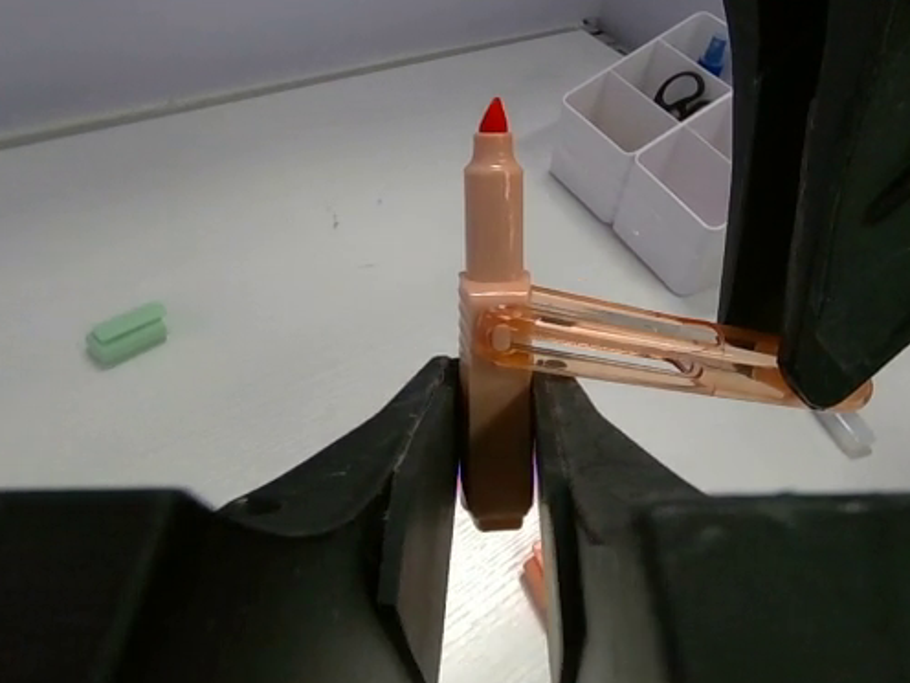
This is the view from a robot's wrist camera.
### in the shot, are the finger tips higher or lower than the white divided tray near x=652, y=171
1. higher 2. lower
2.

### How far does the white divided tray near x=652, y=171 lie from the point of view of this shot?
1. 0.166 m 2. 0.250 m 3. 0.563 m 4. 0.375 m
3.

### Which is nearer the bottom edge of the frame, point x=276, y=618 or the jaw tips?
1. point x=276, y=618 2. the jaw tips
1.

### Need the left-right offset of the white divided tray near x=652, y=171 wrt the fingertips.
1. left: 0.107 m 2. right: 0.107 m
2.

